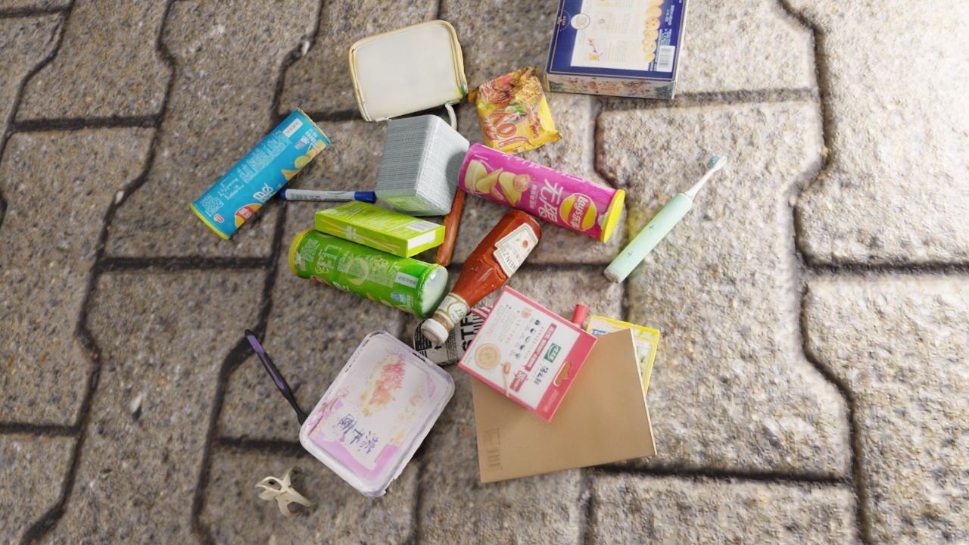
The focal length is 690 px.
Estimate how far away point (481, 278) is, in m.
0.84
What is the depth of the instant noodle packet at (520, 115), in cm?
98.1
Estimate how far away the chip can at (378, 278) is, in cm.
91.1
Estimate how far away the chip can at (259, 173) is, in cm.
101.5
